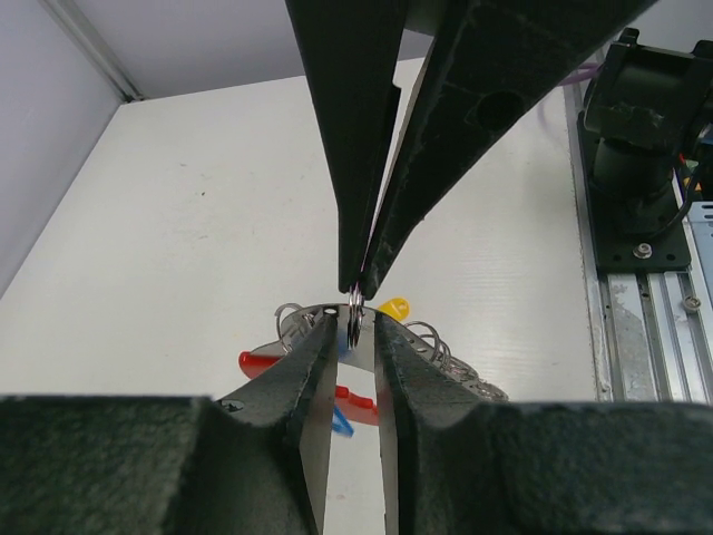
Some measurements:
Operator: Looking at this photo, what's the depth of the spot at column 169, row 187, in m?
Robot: 0.600 metres
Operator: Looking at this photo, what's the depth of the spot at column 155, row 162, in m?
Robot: 0.641 metres
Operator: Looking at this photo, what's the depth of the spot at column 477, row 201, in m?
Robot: 0.449 metres
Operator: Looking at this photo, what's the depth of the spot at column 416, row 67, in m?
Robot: 0.593 metres
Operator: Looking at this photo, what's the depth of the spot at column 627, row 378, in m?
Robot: 0.331 metres
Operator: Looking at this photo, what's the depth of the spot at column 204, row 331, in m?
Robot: 0.458 metres
